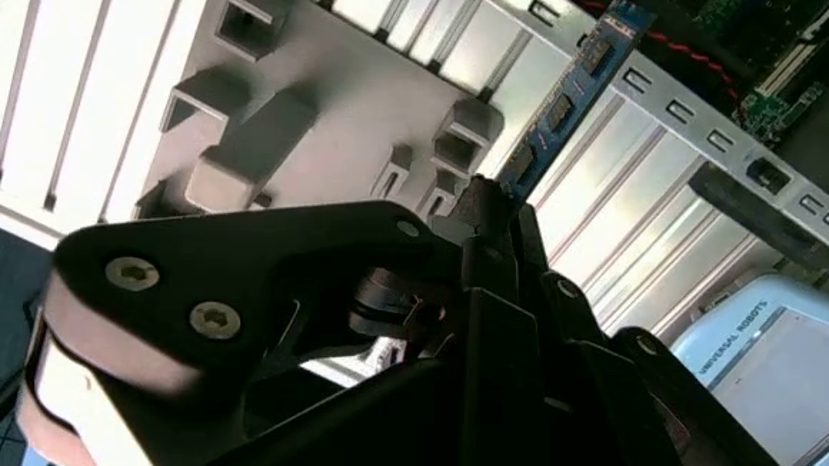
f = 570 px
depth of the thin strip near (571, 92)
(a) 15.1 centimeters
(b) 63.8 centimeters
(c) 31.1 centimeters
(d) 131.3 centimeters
(a) 15.1 centimeters
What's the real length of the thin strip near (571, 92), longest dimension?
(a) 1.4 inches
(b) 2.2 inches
(b) 2.2 inches
